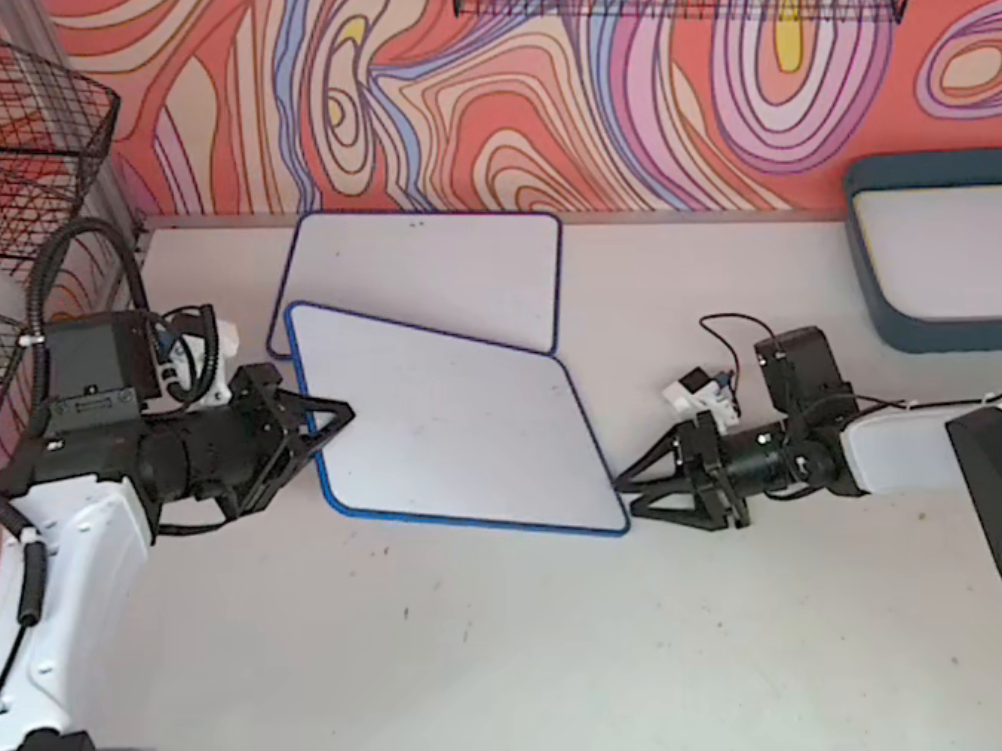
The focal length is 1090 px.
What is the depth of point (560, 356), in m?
1.097
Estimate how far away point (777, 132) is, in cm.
118.5
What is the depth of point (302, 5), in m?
1.064
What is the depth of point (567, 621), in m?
0.933
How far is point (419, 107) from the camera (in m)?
1.153
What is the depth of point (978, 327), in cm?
110.0
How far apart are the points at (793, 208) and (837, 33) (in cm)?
22.5
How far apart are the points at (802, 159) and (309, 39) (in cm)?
54.4
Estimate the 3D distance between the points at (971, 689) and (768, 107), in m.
0.605
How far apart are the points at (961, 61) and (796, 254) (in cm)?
26.5
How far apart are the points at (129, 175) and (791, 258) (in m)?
0.745
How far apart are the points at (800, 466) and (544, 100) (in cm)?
50.0
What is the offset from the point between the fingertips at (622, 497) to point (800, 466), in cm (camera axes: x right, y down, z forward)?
14.0, -4.1, -10.3
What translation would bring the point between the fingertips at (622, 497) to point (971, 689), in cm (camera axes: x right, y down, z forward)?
28.6, 14.5, -7.8
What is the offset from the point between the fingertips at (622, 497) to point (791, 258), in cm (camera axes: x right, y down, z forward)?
19.5, -22.9, 24.2
